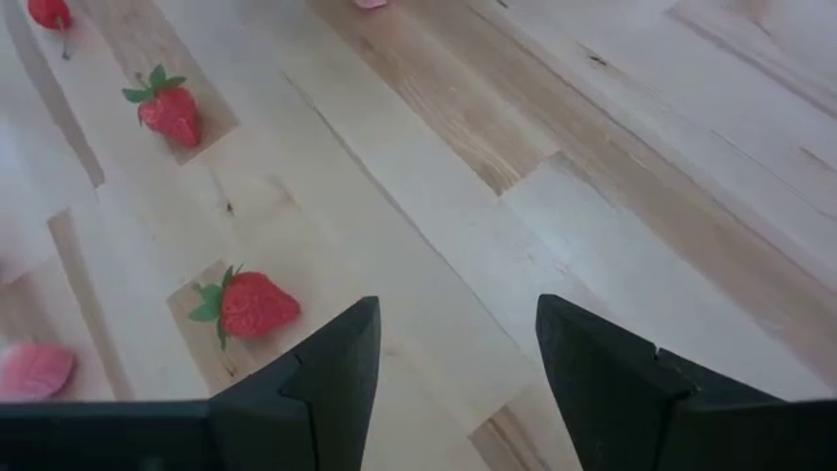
[request] The red toy strawberry seen at (166,111): left or right of the hand?
A: left
B: right
[reply] A
[request] How far forward of the tool tip is the red toy strawberry seen at (166,111), along the tool axis?
A: 6.6 inches
B: 4.2 inches
[reply] A
